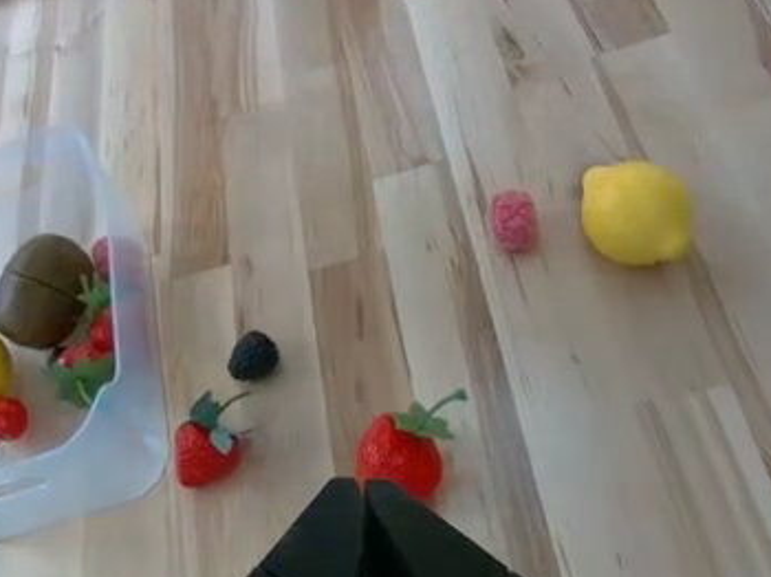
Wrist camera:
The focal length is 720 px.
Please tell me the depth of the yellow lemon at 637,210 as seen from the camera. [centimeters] 30.9 centimetres
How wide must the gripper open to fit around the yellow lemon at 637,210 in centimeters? 4.6 centimetres
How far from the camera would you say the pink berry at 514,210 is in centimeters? 34.1 centimetres
